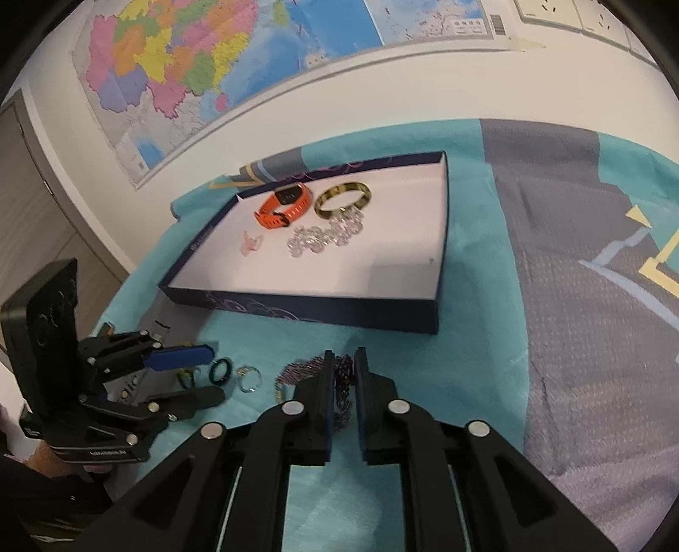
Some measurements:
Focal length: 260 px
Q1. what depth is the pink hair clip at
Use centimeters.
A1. 28.1 centimetres.

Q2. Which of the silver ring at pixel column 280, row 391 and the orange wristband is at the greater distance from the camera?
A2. The orange wristband.

